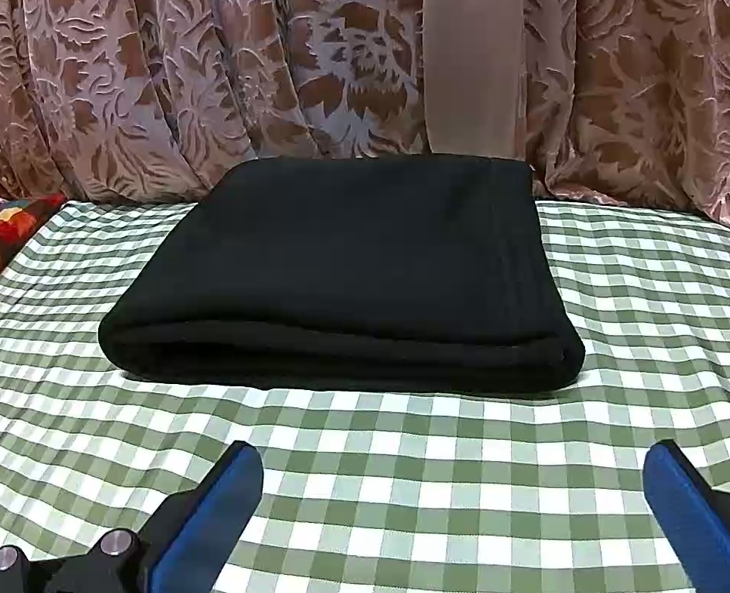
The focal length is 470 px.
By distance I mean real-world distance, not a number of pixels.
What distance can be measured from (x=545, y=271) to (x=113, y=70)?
0.501 m

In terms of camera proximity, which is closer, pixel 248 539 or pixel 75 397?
pixel 248 539

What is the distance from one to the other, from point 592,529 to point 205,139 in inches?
19.96

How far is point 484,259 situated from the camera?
0.267m

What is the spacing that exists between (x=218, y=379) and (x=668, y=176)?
464mm

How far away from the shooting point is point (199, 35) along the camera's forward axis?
39.3cm

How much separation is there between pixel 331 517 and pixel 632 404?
17.6cm

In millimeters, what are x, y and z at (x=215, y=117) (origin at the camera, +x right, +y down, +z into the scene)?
(-167, -191, 458)

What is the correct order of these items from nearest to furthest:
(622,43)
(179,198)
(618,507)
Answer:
(618,507) < (622,43) < (179,198)

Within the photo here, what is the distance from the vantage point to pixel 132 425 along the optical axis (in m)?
0.254

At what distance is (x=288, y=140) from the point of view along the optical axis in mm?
463

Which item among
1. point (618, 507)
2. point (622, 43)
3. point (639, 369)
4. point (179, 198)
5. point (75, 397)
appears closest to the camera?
point (618, 507)

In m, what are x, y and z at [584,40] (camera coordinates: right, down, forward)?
(0.185, -0.236, 0.337)

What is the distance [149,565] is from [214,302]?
19.7cm

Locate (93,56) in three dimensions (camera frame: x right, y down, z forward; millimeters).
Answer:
(-329, -274, 419)

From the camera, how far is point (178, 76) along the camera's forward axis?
1.426 ft

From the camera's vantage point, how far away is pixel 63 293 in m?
0.424

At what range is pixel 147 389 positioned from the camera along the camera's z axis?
279 millimetres

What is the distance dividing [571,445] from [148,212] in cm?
55.1

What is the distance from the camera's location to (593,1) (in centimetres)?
30.8

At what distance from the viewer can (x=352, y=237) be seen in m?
0.297

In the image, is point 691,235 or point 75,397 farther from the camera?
point 691,235

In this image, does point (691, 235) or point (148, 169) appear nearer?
point (691, 235)
